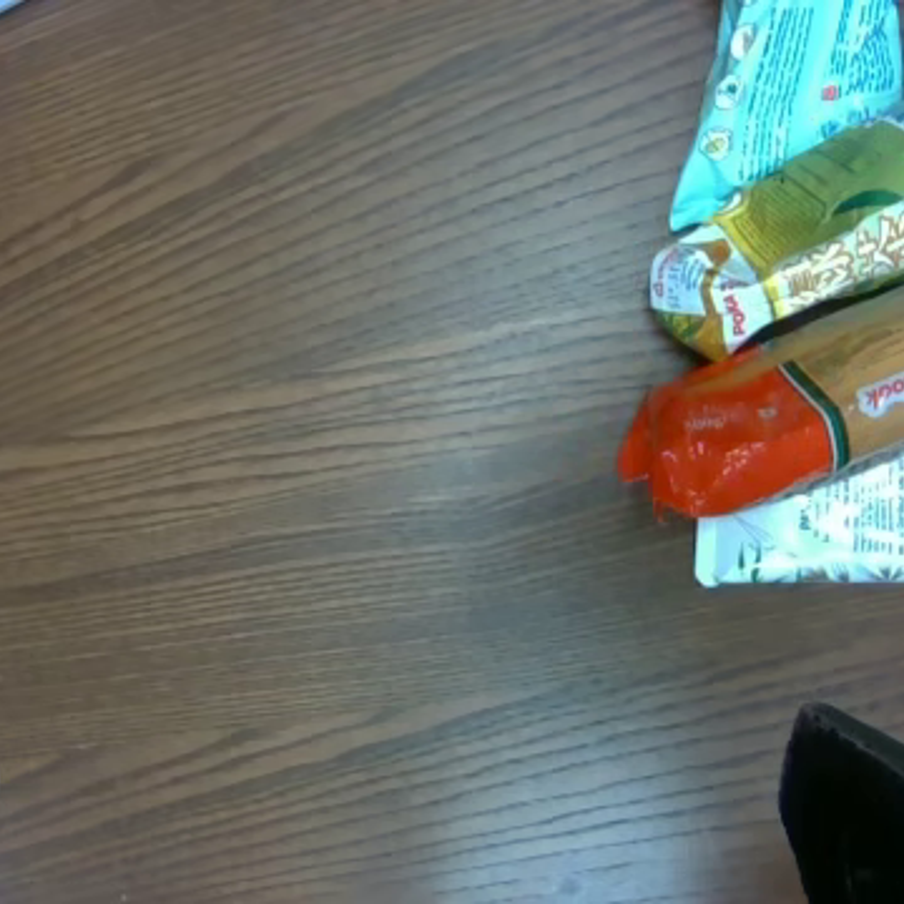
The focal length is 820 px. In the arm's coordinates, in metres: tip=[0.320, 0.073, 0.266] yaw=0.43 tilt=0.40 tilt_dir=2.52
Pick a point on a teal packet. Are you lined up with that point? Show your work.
Teal packet: pixel (807, 74)
Where the gripper would land: (515, 475)
Offset right in the picture ≈ 0.109 m
Offset up in the picture ≈ 0.158 m
Picture right, in the arm's axes = (cos(yaw), sin(yaw)) = (cos(0.43), sin(0.43)) = (0.909, 0.417)
Picture up, in the arm's axes = (-sin(yaw), cos(yaw)) = (-0.417, 0.909)
Move = offset right × picture right + offset up × picture up = 0.109 × (0.909, 0.417) + 0.158 × (-0.417, 0.909) = (0.033, 0.189) m
New position = tip + move = (0.320, 0.073) + (0.033, 0.189) = (0.353, 0.262) m
Distance to move = √(0.033² + 0.189²) = 0.192 m
Lined up (within 0.02 m)? 0.192 ≥ 0.02, so no
